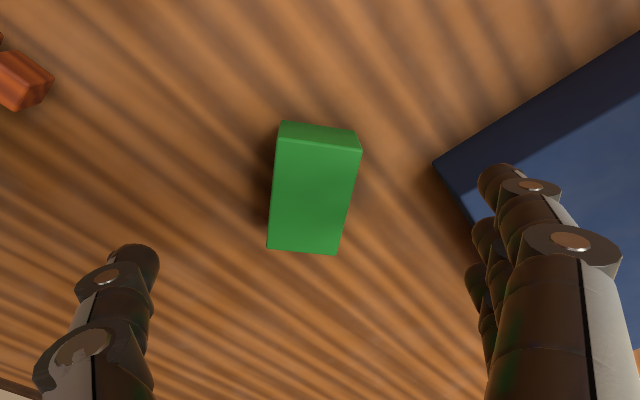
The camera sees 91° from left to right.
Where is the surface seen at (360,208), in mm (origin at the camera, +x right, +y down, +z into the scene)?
(31, 7, 242)

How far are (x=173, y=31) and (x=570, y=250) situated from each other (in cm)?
20.2

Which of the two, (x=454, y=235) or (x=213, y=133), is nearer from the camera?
(x=213, y=133)

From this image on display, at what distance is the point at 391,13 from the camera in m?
0.174

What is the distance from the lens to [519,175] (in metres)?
0.108

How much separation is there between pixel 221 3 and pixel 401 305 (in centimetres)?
27.9

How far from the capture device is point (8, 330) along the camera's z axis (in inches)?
11.84

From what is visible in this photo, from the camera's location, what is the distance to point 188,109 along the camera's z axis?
0.648ft

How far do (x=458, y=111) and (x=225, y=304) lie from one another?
0.827 feet

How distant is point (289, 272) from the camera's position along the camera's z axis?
0.900 feet

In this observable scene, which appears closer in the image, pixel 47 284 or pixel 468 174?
pixel 468 174

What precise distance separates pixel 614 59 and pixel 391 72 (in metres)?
0.125

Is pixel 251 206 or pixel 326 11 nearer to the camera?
pixel 326 11

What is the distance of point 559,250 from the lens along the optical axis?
6.7 centimetres

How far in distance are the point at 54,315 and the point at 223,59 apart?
0.290 metres

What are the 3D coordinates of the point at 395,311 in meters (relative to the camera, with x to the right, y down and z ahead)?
(0.074, 0.109, 0.306)

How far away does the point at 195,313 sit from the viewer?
0.298 metres

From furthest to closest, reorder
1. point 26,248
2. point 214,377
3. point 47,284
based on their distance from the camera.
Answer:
1. point 214,377
2. point 47,284
3. point 26,248

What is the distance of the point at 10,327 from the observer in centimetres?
29.9

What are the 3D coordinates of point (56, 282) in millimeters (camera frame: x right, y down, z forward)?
(-227, 71, 270)

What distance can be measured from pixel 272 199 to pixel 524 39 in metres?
0.176

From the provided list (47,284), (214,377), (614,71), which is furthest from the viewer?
(214,377)

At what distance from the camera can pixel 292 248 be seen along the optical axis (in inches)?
8.51
